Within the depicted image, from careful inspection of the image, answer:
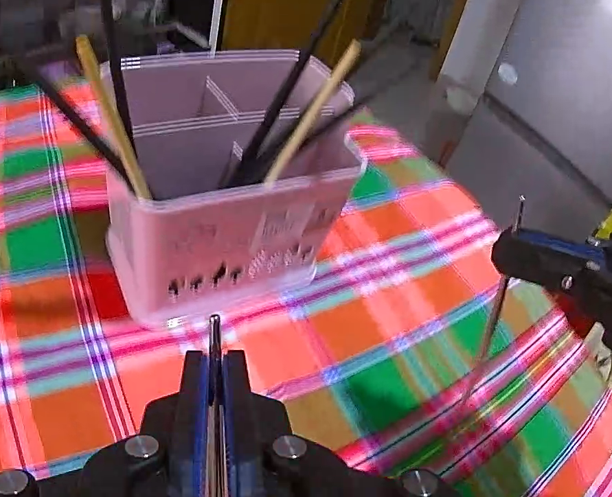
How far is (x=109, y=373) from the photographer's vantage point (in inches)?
9.02

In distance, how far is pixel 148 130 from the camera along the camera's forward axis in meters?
0.206

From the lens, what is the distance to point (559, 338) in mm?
363

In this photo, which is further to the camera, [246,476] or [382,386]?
[382,386]

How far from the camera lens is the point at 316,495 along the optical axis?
6.7 cm

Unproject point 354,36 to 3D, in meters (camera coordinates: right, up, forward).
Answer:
(0.289, 1.076, 1.967)

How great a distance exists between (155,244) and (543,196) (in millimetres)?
1117

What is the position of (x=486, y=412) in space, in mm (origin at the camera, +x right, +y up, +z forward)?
(146, -123, 290)

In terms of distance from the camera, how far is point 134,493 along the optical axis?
0.066 meters

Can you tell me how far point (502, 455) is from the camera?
26.7cm

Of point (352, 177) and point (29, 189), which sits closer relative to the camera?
point (352, 177)

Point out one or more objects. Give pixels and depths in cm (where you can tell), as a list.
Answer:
- pink utensil holder (242, 246): 25.2 cm
- thin metal chopstick (215, 333)

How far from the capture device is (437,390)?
29.2 centimetres

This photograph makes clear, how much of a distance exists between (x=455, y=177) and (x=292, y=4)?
0.978 m

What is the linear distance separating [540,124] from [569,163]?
0.128 metres

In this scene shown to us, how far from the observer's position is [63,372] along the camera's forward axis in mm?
217

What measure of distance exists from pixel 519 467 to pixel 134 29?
1.648 meters
